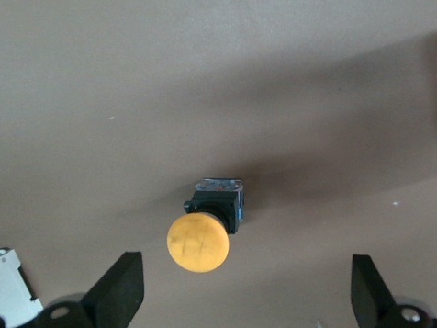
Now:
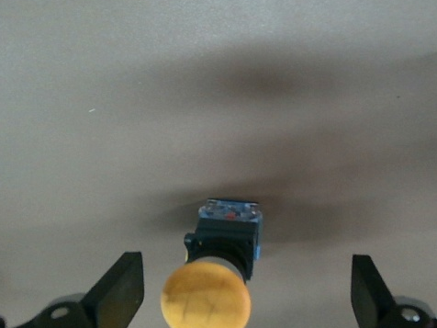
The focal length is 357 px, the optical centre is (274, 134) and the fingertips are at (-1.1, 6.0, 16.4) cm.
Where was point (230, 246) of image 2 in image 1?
[217, 207]
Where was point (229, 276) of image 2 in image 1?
[212, 221]
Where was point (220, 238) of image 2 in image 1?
[210, 203]
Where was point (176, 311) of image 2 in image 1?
[178, 248]
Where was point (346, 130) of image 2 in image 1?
[304, 119]
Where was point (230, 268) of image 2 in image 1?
[214, 218]
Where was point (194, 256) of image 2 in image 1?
[189, 213]
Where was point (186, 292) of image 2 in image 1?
[183, 234]
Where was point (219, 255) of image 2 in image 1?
[208, 212]
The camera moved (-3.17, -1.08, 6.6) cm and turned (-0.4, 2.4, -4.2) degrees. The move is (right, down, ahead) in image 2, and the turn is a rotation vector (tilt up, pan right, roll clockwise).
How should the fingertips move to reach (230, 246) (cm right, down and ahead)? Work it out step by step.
Match in image 1: (217, 207)
Lens distortion: small
Corrected for the turn = (217, 207) rotated by (0.4, -2.4, 4.2) degrees = (196, 200)
Shift in y = 200 - 246 = -46 px
Pixels from centre = 200 - 134 = 66 px
Depth = (focal length * move down - pixels from centre * move ahead) / shift = (357 * (-1.08) - 66 * 6.6) / (-46) = (-385.56 - 435.6) / (-46) = -821.16 / (-46) = 17.9 cm
Right of the camera = (x - centre x) * depth / focal length = (230 - 274) * 17.9 / 357 = -2.2 cm
Down from the camera = (y - centre y) * depth / focal length = (246 - 134) * 17.9 / 357 = 5.6 cm
Offset = (right, down, depth) - fingertips = (-2.2, 5.6, 17.9) - (-1.1, 6.0, 16.4) = (-1.1, -0.4, 1.5) cm
Is that point where the fingertips would close? no
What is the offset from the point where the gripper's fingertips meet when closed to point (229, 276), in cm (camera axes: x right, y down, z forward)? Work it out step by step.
Match in image 1: (212, 221)
Lens distortion: small
Corrected for the turn = (212, 221) rotated by (0.4, -2.4, 4.2) degrees = (190, 214)
Shift in y = 214 - 276 = -62 px
Pixels from centre = 214 - 134 = 80 px
Depth = (focal length * move down - pixels from centre * move ahead) / shift = (357 * (-1.08) - 80 * 6.6) / (-62) = (-385.56 - 528) / (-62) = -913.56 / (-62) = 14.7 cm
Right of the camera = (x - centre x) * depth / focal length = (229 - 274) * 14.7 / 357 = -1.9 cm
Down from the camera = (y - centre y) * depth / focal length = (276 - 134) * 14.7 / 357 = 5.8 cm
Offset = (right, down, depth) - fingertips = (-1.9, 5.8, 14.7) - (-1.1, 6.0, 16.4) = (-0.8, -0.2, -1.7) cm
Is that point where the fingertips would close? yes
